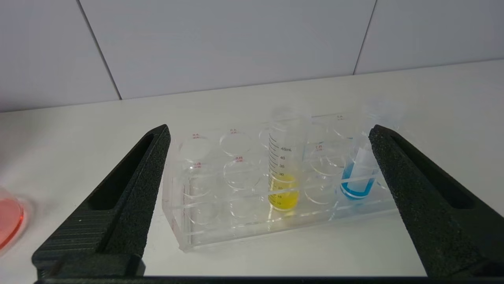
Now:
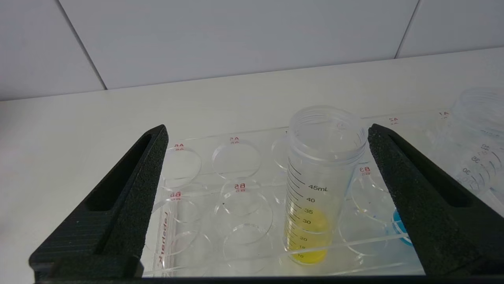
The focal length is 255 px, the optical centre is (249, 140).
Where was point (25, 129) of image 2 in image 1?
[55, 132]
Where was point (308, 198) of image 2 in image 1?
[281, 157]
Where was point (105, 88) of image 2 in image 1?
[120, 98]
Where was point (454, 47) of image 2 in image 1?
[395, 66]
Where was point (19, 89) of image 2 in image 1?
[45, 100]
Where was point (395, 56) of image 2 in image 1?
[353, 73]
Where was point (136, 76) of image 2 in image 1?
[145, 89]
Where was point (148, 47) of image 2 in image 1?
[157, 66]
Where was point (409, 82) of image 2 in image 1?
[360, 93]
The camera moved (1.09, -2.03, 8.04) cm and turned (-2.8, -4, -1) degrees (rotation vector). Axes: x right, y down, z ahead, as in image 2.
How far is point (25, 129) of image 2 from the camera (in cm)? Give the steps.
In image 1: (55, 132)
Lens distortion: small
Corrected for the turn = (55, 132) rotated by (2.8, 4, 1) degrees = (81, 117)
Disparity in x = 81 - 25 = 56 px
Pixels from centre = 81 - 249 = -168 px
Depth = (focal length * move right - pixels from centre * move ahead) / disparity = (255 * 1.09 - (-168) * 8.04) / 56 = (277.95 - (-1350.72)) / 56 = 1628.67 / 56 = 29.1 cm
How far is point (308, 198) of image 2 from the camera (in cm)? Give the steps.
In image 1: (281, 157)
Lens distortion: small
Corrected for the turn = (281, 157) rotated by (2.8, 4, 1) degrees = (299, 145)
Disparity in y = 145 - 198 = -53 px
Pixels from centre = 145 - 140 = 5 px
Depth = (focal length * move down - pixels from centre * move ahead) / disparity = (255 * (-2.03) - 5 * 8.04) / (-53) = (-517.65 - 40.2) / (-53) = -557.85 / (-53) = 10.5 cm
